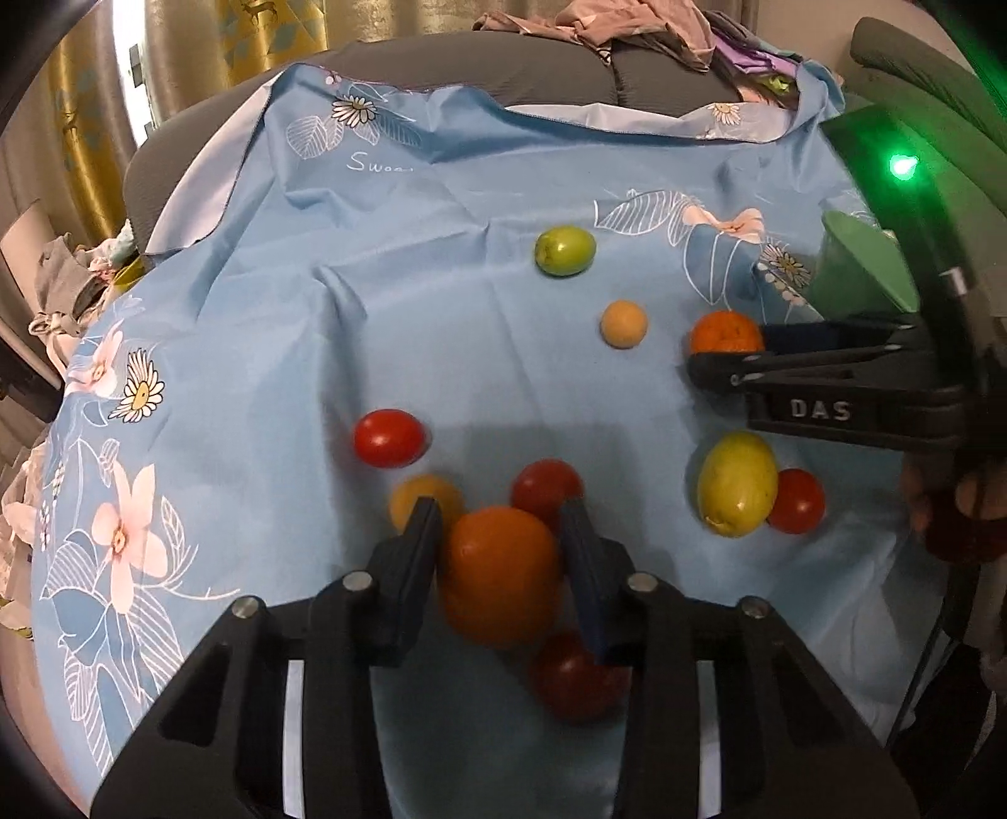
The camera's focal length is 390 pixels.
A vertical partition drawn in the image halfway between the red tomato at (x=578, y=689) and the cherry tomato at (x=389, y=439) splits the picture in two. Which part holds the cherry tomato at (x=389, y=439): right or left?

left

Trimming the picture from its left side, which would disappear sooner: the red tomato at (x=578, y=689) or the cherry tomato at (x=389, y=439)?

the cherry tomato

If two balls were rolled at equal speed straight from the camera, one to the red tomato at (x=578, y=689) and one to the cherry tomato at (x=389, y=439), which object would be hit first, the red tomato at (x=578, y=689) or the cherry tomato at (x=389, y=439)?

the red tomato

